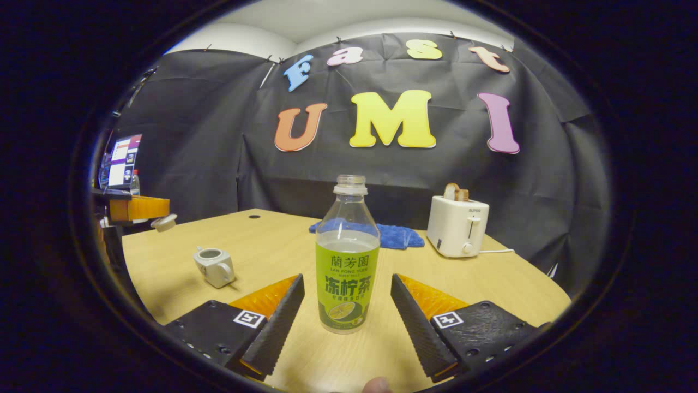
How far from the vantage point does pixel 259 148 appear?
0.916 m

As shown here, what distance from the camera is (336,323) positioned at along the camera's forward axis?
144 millimetres

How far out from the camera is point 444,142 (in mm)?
552

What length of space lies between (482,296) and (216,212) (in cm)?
123.2

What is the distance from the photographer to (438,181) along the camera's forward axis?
573mm

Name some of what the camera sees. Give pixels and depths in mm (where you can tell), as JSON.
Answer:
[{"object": "white toaster", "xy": [457, 226], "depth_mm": 363}, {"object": "small white teapot", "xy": [215, 266], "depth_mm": 198}, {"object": "white teapot lid", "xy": [164, 222]}, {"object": "wooden table", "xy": [272, 240], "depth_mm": 456}, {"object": "capless clear bottle", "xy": [347, 273]}]

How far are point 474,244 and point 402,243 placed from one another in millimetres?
206

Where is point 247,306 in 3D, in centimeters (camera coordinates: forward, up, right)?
(7.8, -7.7, -6.6)

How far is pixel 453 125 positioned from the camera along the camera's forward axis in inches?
20.69

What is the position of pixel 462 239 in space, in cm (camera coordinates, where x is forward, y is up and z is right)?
(35.8, -10.9, 27.3)

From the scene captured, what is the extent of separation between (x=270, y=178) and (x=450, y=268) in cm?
91.8

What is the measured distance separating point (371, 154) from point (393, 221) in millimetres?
318

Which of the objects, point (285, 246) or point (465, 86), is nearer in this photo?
point (285, 246)

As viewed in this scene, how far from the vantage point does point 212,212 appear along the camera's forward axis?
0.813 m

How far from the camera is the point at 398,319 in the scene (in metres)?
0.180

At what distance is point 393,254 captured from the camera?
0.422m

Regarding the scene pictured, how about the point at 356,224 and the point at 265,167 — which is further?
the point at 265,167

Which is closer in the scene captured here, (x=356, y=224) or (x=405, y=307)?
(x=405, y=307)
